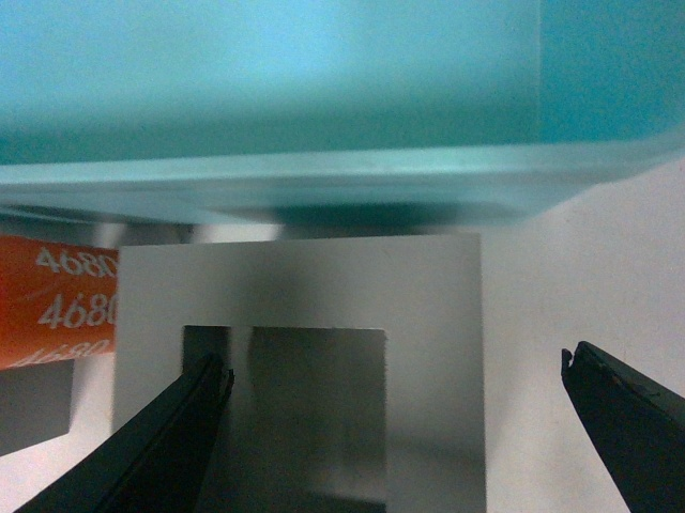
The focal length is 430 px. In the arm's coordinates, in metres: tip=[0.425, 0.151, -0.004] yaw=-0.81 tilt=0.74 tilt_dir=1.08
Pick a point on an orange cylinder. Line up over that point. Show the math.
Orange cylinder: at (58, 288)
Where the gripper would land: (376, 357)
Offset right in the image ~ -0.112 m
Offset up in the image ~ 0.019 m
Image right, in the arm's axes = (cos(yaw), sin(yaw)) = (cos(-0.81), sin(-0.81)) = (0.689, -0.724)
Image up, in the arm's axes = (-sin(yaw), cos(yaw)) = (0.724, 0.689)
Move = offset right * image right + offset up * image up = -0.112 * (0.689, -0.724) + 0.019 * (0.724, 0.689) = (-0.063, 0.094) m
Target = tip + move = (0.425, 0.151) + (-0.063, 0.094) = (0.362, 0.245) m
Length of the move = sqrt((-0.063)**2 + 0.094**2) = 0.113 m
Lined up before the move (within 0.02 m)? 0.113 >= 0.02, so no
